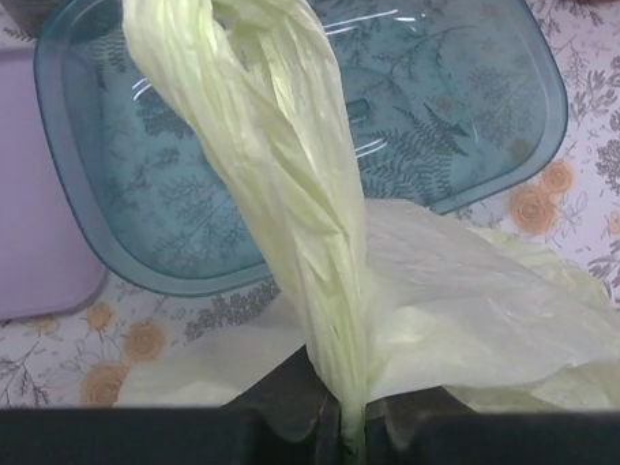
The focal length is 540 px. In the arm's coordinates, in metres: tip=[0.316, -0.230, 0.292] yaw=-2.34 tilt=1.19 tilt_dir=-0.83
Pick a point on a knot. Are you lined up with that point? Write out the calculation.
Knot: pixel (275, 168)
Where the gripper would land, going straight down: (307, 385)
Offset right in the image ≈ -0.022 m
Offset up in the image ≈ 0.016 m
Image right, in the arm's axes = (cos(yaw), sin(yaw)) = (cos(-2.34), sin(-2.34)) = (-0.696, -0.718)
Image up, in the arm's axes = (-sin(yaw), cos(yaw)) = (0.718, -0.696)
Move = offset right × image right + offset up × image up = -0.022 × (-0.696, -0.718) + 0.016 × (0.718, -0.696) = (0.027, 0.005) m
Goal = tip + move = (0.316, -0.230) + (0.027, 0.005) = (0.343, -0.225) m
Distance to move = √(0.027² + 0.005²) = 0.027 m
Lined up (within 0.02 m)? 0.027 ≥ 0.02, so no
